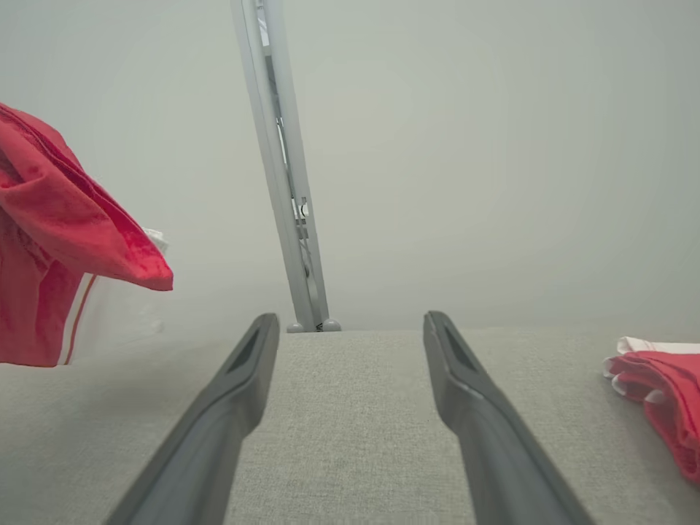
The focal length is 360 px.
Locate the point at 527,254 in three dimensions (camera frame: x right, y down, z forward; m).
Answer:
(0.311, -0.014, 0.638)

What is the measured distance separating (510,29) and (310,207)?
1.348 feet

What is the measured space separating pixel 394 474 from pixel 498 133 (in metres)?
0.538

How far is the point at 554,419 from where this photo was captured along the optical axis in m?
0.262

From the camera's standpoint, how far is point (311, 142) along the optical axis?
64.9cm

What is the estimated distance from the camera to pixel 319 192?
675mm

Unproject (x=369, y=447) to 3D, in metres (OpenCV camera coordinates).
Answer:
(0.014, 0.135, 0.254)

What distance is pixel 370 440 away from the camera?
0.850 feet

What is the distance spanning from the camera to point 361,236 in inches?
27.07

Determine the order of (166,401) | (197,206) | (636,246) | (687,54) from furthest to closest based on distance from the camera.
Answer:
(197,206), (636,246), (687,54), (166,401)

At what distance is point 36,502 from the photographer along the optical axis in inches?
9.22

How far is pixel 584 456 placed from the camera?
0.228 m

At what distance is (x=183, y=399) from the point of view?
33.5cm

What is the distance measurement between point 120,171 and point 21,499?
62.2 centimetres

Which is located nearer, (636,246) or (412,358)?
(412,358)

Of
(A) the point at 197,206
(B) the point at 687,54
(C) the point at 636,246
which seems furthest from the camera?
(A) the point at 197,206

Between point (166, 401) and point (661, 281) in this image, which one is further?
point (661, 281)

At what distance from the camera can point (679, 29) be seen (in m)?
0.501

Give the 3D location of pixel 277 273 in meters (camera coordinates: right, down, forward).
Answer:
(-0.148, 0.022, 0.733)

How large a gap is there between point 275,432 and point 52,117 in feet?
2.549

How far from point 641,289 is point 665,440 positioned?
49.6 centimetres

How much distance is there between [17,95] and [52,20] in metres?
0.167

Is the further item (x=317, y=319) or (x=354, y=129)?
(x=317, y=319)
